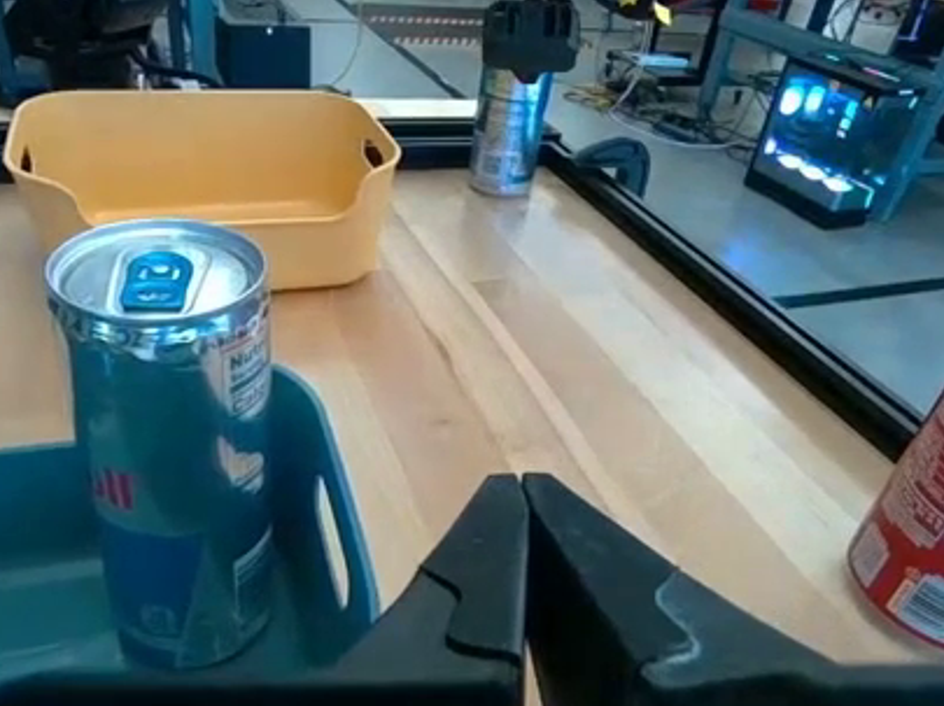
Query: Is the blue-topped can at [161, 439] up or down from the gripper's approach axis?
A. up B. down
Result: B
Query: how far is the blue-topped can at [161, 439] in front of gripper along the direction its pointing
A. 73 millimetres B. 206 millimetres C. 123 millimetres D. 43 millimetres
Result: A
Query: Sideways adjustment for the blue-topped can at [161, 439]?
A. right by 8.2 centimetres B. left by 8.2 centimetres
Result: B
